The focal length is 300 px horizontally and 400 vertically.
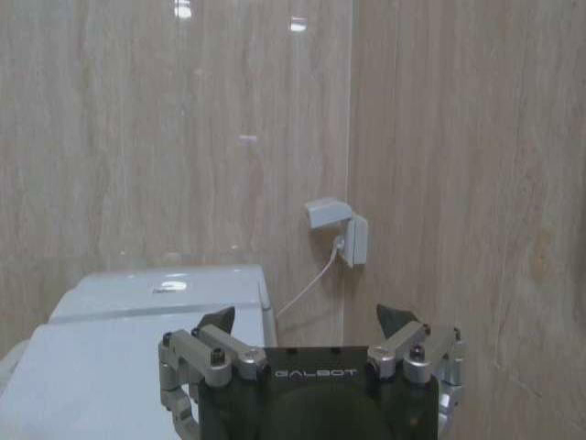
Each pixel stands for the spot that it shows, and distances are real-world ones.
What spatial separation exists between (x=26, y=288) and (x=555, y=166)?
1.08 meters

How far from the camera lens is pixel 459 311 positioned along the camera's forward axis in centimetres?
46.7

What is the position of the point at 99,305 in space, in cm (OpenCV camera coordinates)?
(-36.1, 11.5, 54.0)

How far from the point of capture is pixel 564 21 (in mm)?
318

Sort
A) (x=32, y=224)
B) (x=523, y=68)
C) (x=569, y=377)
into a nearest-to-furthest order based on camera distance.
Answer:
(x=569, y=377)
(x=523, y=68)
(x=32, y=224)

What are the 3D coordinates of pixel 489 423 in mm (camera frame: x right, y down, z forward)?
(277, 212, 410)

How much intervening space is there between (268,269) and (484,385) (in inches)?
22.41

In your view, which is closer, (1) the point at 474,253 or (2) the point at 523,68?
(2) the point at 523,68

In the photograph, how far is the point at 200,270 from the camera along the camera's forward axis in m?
0.67

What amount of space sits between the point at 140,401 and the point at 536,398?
0.51 metres

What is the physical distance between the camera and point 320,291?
0.90 metres

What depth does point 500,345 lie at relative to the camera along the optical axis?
15.49 inches

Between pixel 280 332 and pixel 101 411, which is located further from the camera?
pixel 280 332

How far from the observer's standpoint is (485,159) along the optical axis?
0.42 metres

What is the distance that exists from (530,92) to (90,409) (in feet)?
2.13

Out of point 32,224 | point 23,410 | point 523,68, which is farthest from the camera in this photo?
point 32,224

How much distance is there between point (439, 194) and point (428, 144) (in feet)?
0.26

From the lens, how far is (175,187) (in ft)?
2.61

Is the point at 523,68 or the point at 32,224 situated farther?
the point at 32,224

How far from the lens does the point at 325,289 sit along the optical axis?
2.946 ft

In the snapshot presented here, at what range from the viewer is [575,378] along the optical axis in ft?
1.01

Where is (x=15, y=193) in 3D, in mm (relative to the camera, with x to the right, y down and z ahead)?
(-699, -54, 731)
